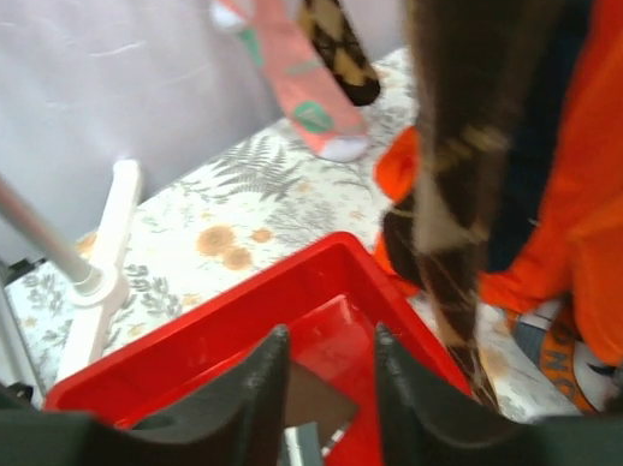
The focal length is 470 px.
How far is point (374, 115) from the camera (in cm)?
61.4
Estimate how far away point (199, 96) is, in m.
0.598
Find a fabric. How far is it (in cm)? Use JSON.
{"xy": [322, 18], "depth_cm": 45.9}
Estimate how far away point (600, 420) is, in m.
0.034
